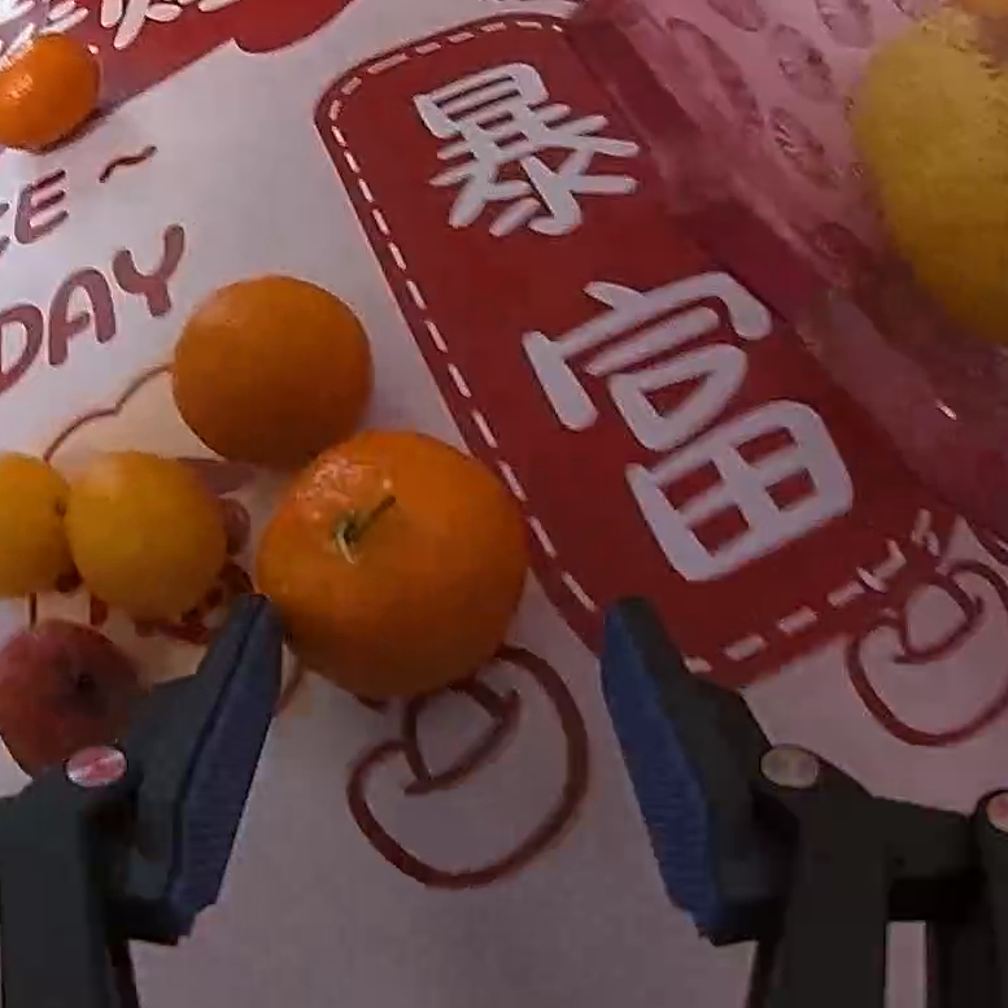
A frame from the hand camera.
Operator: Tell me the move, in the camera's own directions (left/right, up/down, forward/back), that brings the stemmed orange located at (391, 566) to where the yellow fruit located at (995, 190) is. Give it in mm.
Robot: Right by 101 mm, up by 60 mm and back by 10 mm
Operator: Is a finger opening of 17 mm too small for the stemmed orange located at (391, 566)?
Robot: Yes
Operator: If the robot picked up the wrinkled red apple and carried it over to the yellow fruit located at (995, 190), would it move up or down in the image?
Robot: Up
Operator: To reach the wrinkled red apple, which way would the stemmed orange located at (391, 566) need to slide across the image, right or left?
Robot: Left
